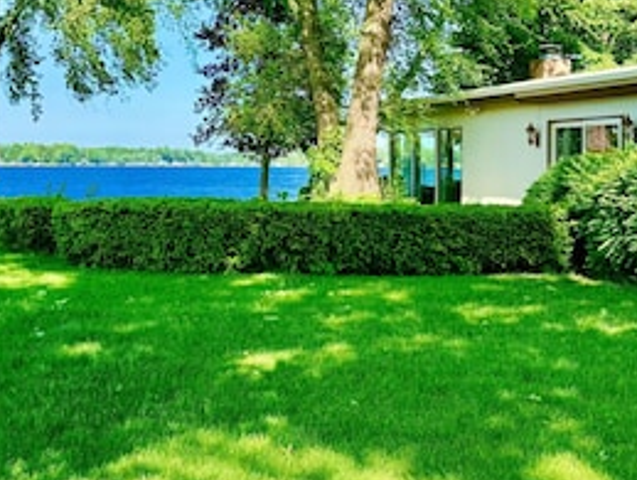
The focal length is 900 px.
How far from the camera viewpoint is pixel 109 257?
1152 centimetres

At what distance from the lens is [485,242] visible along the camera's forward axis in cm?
1167

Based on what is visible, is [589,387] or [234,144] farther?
[234,144]

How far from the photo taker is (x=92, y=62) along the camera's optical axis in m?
24.2

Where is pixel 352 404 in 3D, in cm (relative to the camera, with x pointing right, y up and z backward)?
(20, -95, -543)

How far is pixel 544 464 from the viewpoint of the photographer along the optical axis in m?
4.39

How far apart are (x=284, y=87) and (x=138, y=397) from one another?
1731 centimetres

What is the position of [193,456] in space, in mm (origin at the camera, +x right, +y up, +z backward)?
(-615, -1040, -4511)

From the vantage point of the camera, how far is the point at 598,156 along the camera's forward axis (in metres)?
12.0

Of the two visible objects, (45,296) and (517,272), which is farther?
(517,272)

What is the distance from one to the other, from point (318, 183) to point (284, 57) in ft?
17.2

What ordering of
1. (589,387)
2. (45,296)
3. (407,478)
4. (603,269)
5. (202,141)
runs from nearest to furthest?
(407,478) → (589,387) → (45,296) → (603,269) → (202,141)

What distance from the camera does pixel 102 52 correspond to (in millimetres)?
24287

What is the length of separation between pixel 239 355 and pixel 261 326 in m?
1.15

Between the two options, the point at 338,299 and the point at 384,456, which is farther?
the point at 338,299

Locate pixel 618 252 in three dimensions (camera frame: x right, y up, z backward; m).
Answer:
(3.61, -0.12, -10.94)

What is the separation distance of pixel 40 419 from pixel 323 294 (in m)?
4.87

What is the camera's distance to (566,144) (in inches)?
753

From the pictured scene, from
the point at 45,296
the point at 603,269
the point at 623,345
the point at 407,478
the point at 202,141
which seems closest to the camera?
the point at 407,478

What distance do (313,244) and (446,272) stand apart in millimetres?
1760

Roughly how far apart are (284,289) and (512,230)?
136 inches

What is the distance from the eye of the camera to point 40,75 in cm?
2808

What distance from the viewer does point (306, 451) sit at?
458 cm
